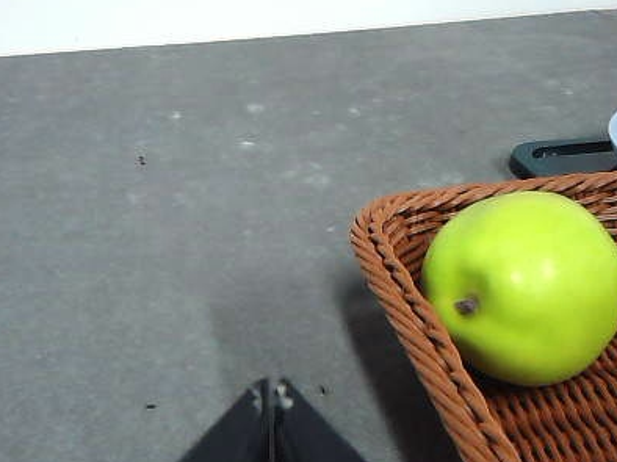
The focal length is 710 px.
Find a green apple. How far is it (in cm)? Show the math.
Location: (522, 281)
Edge pixels: (480, 202), (581, 370)
Span in pixels = sqrt((581 - 480)^2 + (370 - 202)^2) = 196 px
Actual span ≈ 7.1 cm
Distance from the camera = focal length * actual span / span in pixels = 710 * 7.1 / 196 = 25.7 cm
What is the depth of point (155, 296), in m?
0.37
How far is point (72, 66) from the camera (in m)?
0.69
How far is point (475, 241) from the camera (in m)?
0.26
